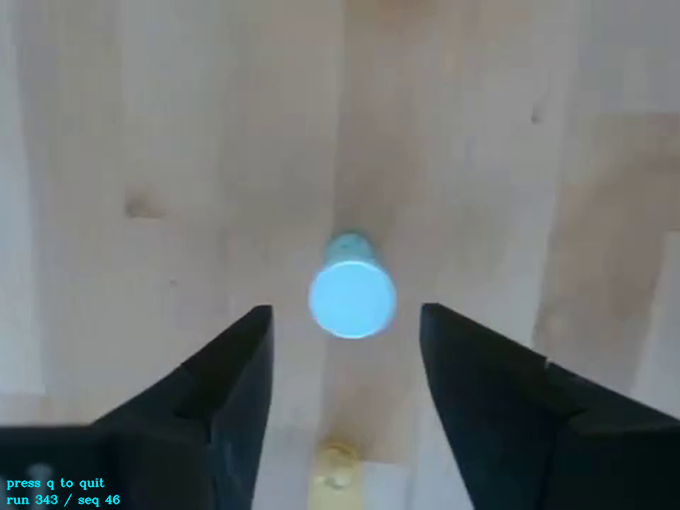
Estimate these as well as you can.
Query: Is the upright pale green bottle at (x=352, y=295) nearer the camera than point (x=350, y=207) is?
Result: yes
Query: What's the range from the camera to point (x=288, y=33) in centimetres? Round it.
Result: 19 cm
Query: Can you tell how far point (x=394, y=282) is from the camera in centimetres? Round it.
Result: 21 cm
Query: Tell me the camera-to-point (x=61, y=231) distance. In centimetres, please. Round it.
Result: 20 cm
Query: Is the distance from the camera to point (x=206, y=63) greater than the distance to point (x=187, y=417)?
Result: yes
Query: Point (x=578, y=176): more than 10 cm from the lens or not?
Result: yes
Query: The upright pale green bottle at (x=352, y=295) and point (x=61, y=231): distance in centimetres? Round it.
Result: 15 cm
